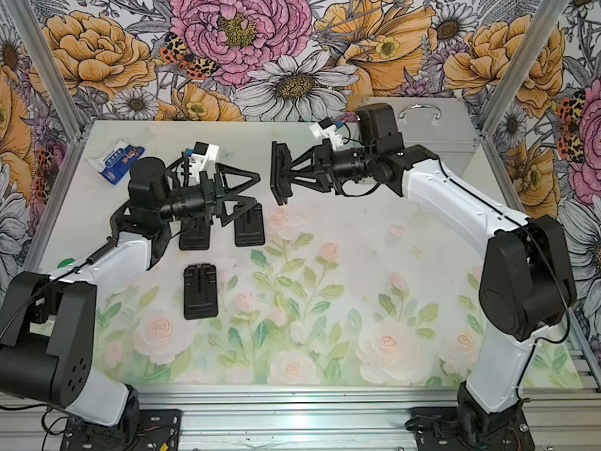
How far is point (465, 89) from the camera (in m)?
1.193
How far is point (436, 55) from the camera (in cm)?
110.3
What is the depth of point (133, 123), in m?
1.264
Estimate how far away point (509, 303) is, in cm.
50.2
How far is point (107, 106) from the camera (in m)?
1.228
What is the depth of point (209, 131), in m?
1.252
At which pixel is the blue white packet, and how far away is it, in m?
(116, 167), 1.123 m
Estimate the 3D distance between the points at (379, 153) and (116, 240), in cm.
43.8
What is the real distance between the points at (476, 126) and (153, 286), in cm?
100.5
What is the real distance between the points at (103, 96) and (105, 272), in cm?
77.3
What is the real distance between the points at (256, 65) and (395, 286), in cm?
63.0
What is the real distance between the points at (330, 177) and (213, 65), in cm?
51.2
